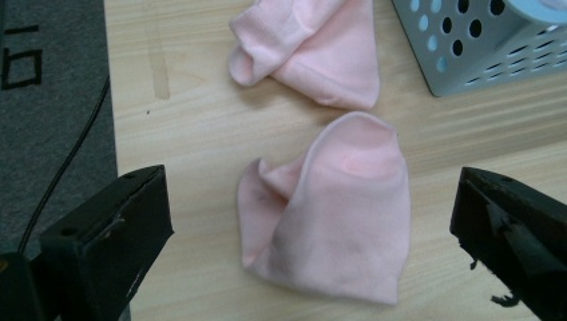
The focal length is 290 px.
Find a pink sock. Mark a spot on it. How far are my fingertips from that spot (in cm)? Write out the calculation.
Where the fingertips would meet: pixel (309, 177), depth ≈ 11.2 cm
Pink sock: pixel (324, 205), depth ≈ 15.2 cm
Forward = object depth − fingertip depth = 15.2 − 11.2 = 4.0 cm
Right of the fingertips ≈ 1.1 cm
Down from the fingertips ≈ 1.7 cm
Total distance = √(forward² + right² + down²) = √(4.0² + 1.1² + 1.7²) = 4.5 cm
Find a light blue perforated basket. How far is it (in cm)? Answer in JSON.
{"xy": [487, 43], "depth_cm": 14.0}
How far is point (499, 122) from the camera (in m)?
0.191
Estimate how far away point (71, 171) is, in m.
0.801
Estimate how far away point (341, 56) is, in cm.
19.9
